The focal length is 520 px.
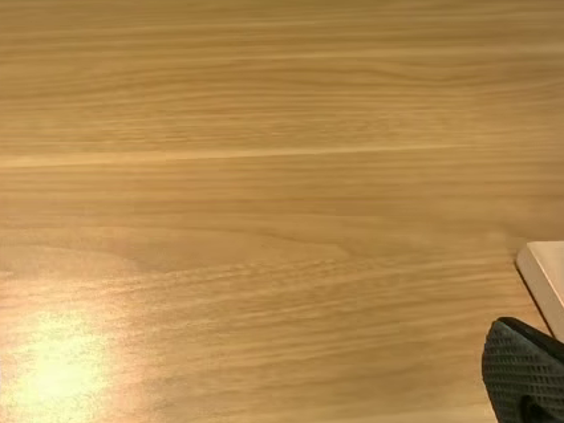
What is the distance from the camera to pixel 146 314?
0.233m

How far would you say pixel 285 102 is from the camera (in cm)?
35.1

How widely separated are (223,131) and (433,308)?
16.0cm

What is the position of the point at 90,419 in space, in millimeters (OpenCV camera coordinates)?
(-74, 81, 200)

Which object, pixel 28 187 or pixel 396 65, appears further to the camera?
pixel 396 65

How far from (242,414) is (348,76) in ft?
0.836

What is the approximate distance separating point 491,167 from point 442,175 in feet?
0.111

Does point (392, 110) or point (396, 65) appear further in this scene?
point (396, 65)

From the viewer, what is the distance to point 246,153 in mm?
312

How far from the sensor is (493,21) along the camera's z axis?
45.8 centimetres

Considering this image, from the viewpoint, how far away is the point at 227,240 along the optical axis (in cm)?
26.7

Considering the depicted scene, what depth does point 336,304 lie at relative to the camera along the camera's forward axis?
24.8cm

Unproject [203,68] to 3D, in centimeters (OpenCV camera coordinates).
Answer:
(-5.7, -10.5, 36.9)

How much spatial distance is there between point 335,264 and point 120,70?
21.2cm

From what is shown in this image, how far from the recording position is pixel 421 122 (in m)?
0.349

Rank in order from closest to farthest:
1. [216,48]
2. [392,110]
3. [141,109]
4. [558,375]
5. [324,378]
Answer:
[558,375] → [324,378] → [141,109] → [392,110] → [216,48]

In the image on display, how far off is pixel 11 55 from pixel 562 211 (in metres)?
0.378

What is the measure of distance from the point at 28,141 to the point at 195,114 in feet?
0.344

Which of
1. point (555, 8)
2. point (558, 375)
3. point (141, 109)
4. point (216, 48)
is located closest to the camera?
point (558, 375)

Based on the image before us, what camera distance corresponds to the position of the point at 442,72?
0.394m

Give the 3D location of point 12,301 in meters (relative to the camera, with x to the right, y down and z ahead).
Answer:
(-0.123, 0.041, 0.229)

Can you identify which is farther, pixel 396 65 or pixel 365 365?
pixel 396 65

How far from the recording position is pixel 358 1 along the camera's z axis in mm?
462
